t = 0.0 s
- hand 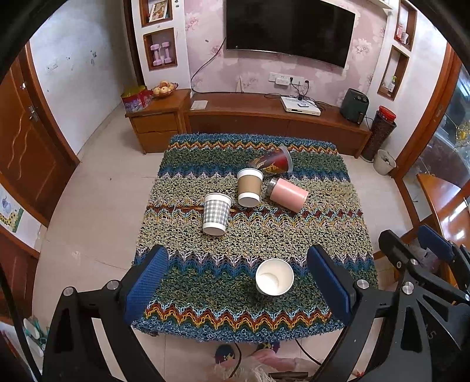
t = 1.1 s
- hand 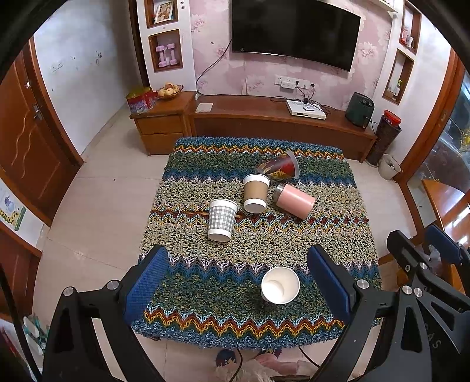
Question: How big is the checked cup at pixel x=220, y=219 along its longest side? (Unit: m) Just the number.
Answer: 0.101

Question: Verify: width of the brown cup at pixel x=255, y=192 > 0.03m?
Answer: yes

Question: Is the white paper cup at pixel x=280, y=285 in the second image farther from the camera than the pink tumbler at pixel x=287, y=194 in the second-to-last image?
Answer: no

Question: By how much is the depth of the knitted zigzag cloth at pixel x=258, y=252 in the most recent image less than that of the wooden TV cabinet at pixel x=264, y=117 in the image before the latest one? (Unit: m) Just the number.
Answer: 0.922

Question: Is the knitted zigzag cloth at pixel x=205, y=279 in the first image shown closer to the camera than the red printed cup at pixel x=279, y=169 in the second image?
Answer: yes

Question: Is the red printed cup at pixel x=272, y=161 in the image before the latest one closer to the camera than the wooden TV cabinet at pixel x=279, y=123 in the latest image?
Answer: yes

